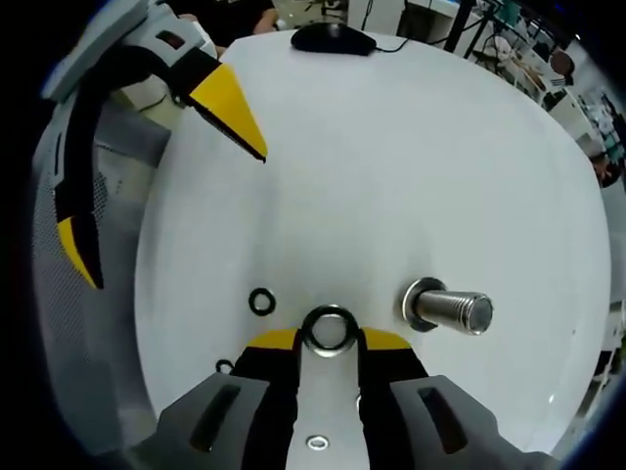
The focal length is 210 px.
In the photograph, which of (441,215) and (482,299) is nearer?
(482,299)

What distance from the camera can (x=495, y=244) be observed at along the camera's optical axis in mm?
132

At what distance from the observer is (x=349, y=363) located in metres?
0.121

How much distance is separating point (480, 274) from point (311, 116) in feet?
0.639

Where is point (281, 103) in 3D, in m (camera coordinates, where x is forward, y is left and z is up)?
(0.165, 0.037, 0.129)

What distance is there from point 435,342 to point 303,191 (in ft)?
0.481

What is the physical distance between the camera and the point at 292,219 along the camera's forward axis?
0.463ft

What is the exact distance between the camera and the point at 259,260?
136mm

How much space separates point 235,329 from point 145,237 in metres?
0.125

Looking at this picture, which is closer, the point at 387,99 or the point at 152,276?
the point at 152,276

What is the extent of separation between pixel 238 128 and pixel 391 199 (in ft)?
0.364

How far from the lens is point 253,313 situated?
0.425ft

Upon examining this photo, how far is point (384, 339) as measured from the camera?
0.087 metres

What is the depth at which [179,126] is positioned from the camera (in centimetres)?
16.9

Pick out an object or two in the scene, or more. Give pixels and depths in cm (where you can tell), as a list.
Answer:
- computer mouse (334, 38)
- large washer (330, 328): 12.6 cm

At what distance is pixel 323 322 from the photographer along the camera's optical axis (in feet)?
0.416

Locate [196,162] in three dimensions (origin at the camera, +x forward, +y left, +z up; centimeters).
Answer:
(15.6, 11.3, 7.0)
